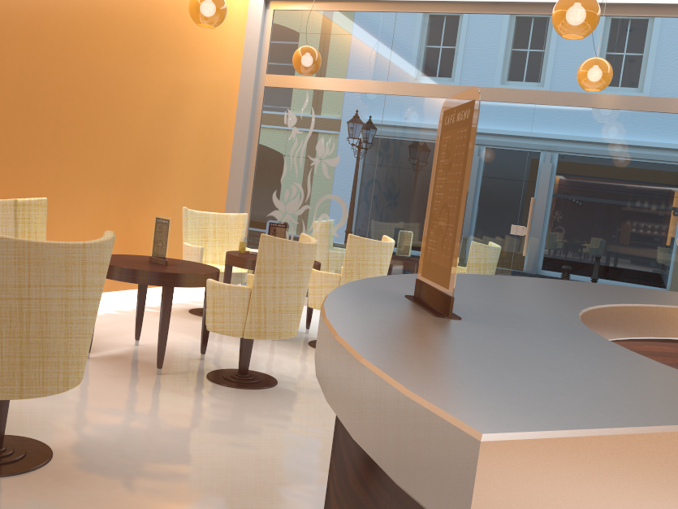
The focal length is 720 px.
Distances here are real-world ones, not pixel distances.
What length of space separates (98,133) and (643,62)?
5.22 m

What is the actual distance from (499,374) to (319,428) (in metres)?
3.29

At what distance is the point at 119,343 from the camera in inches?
214

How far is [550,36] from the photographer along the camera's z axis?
7302 millimetres

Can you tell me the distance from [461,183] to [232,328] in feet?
11.1

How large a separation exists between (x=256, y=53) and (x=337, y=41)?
100 centimetres

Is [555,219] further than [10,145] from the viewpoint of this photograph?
Yes

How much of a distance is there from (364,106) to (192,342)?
12.0 ft

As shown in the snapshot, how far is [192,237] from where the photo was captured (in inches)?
283

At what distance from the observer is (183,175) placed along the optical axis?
7890mm

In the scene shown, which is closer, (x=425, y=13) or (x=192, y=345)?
(x=192, y=345)

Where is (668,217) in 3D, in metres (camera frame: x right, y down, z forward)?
(3.17, -0.35, 6.91)

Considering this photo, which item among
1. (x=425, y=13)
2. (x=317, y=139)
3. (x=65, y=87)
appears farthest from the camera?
(x=317, y=139)

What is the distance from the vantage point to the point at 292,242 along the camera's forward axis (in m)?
4.47

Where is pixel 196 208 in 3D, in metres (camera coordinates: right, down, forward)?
(-1.62, -0.52, 8.21)

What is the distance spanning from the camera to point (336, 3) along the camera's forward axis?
26.9 ft

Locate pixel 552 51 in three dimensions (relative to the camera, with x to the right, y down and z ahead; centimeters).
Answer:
(216, -205, 730)

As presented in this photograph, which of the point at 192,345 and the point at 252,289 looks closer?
the point at 252,289

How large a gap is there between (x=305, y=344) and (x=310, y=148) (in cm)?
292

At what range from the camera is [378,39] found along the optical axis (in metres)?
8.03

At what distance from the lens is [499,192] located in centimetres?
753

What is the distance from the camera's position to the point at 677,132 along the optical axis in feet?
22.5

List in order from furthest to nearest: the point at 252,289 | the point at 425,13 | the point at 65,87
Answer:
the point at 425,13, the point at 65,87, the point at 252,289
